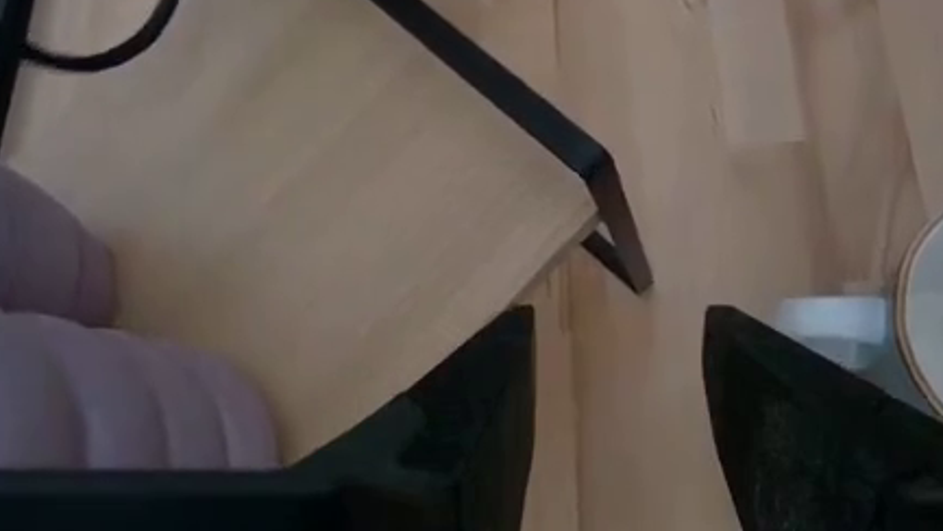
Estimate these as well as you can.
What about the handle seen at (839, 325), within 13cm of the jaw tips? no
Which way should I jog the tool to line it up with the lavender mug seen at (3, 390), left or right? left
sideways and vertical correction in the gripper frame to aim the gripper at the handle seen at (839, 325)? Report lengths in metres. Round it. right by 0.09m, down by 0.06m
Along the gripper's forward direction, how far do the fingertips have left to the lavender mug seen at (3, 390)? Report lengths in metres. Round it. about 0.02m
